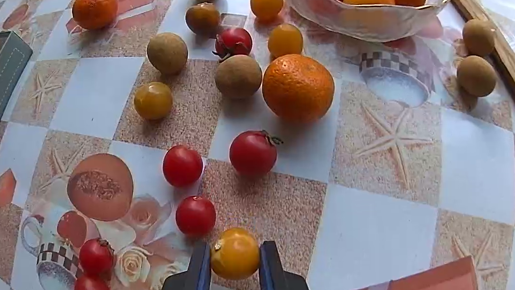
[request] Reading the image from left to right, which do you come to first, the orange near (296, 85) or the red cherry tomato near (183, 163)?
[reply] The red cherry tomato
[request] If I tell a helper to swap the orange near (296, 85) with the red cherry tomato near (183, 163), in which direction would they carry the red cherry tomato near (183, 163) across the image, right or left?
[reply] Right
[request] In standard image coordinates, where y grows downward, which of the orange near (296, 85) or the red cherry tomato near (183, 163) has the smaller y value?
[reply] The orange
